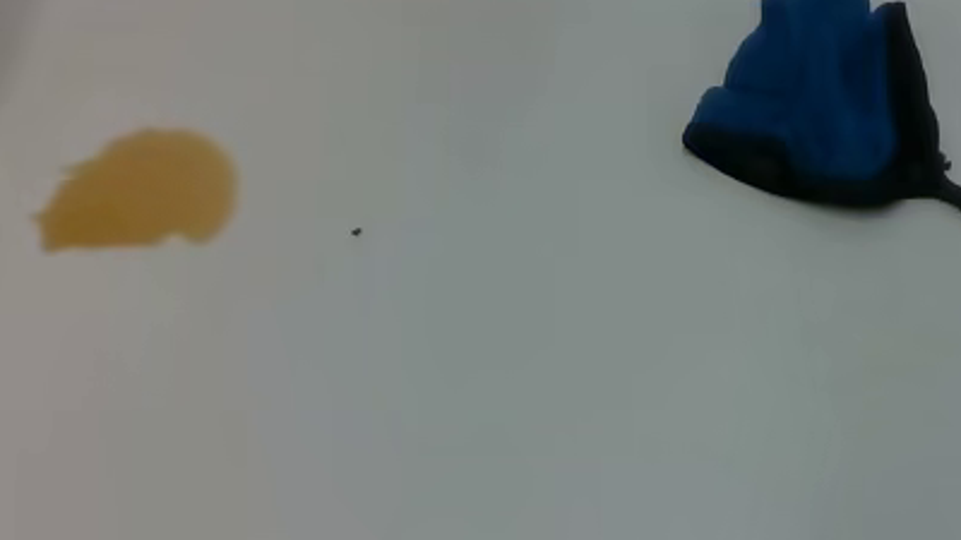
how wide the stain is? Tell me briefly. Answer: 7.7 centimeters wide.
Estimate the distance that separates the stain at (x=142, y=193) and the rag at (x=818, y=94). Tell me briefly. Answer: Around 28.2 centimeters.
